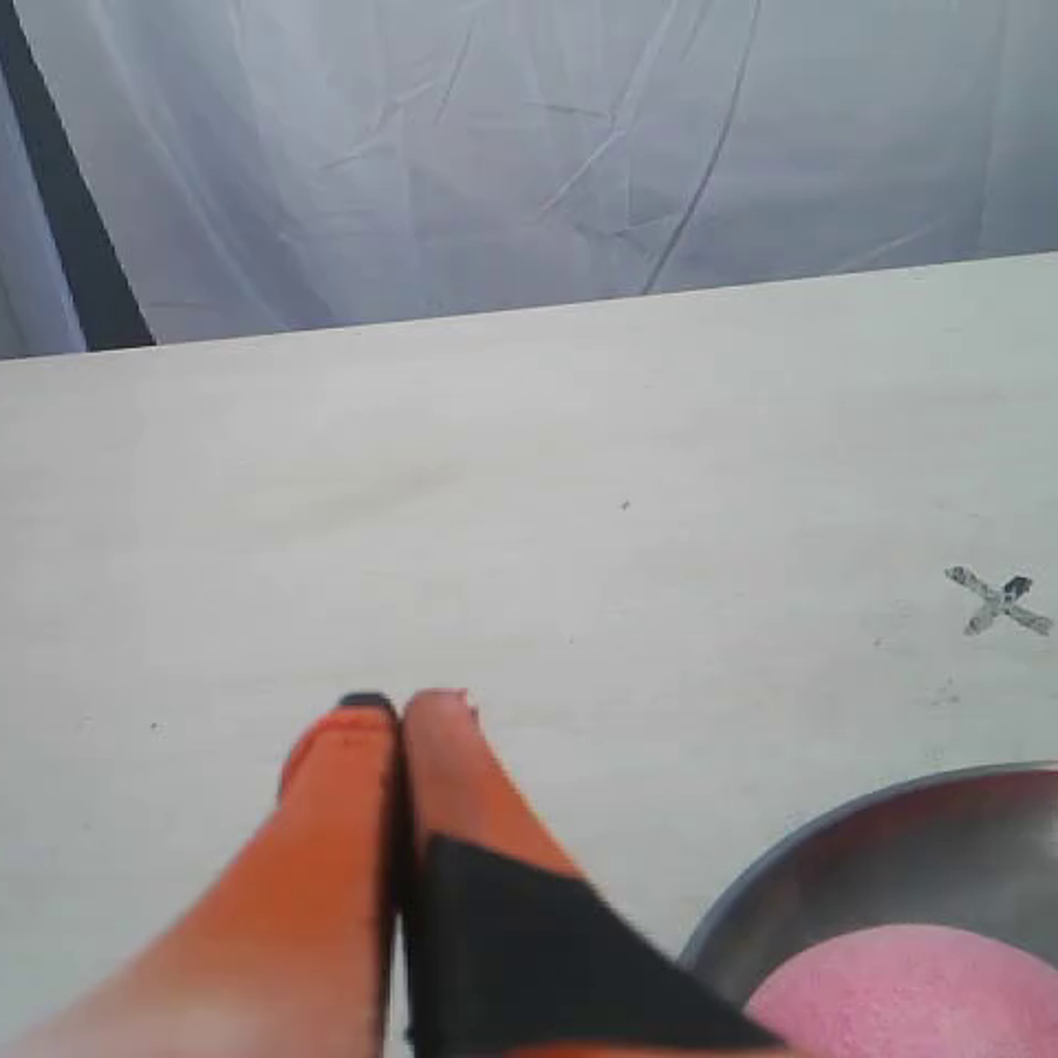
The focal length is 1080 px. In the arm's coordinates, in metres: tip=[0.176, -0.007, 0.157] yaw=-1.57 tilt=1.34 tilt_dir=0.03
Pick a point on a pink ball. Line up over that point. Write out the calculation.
Pink ball: at (937, 1003)
Where the gripper would land: below the image
Gap right in the image ≈ 0.099 m
Gap up in the image ≈ 0.049 m
Image right, in the arm's axes = (cos(yaw), sin(yaw)) = (cos(-1.57), sin(-1.57)) = (0.001, -1.000)
Image up, in the arm's axes = (-sin(yaw), cos(yaw)) = (1.000, 0.001)
Move = gap right × image right + gap up × image up = 0.099 × (0.001, -1.000) + 0.049 × (1.000, 0.001) = (0.049, -0.099) m
New position = tip + move = (0.176, -0.007) + (0.049, -0.099) = (0.225, -0.106) m
Length of the move = √(0.049² + (-0.099)²) = 0.110 m
Lined up before moving (within 0.02 m)? 0.110 ≥ 0.02, so no
